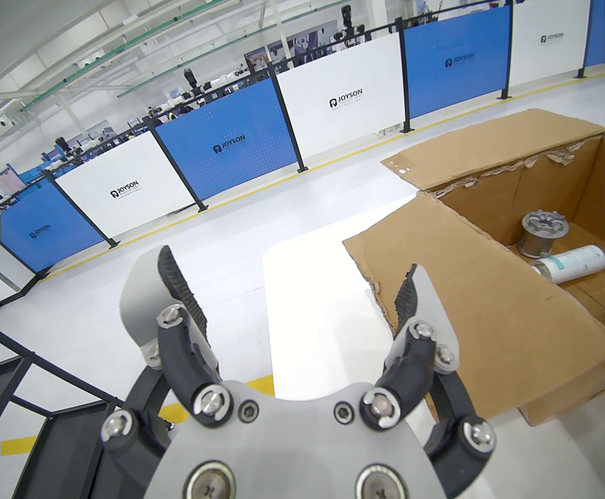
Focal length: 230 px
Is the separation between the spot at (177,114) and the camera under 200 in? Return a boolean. True
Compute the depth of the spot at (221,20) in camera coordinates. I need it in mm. 5387 mm.
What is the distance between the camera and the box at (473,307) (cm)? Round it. 18 cm.
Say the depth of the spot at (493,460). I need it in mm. 195 mm.
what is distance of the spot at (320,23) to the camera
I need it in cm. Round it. 553 cm.
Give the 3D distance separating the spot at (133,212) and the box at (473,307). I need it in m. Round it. 3.37 m.
